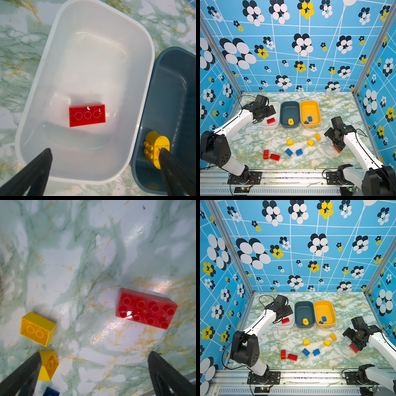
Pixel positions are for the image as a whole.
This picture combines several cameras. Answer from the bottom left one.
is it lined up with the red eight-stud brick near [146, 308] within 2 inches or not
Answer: no
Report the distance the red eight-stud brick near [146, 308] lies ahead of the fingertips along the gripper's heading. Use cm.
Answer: 4.7 centimeters
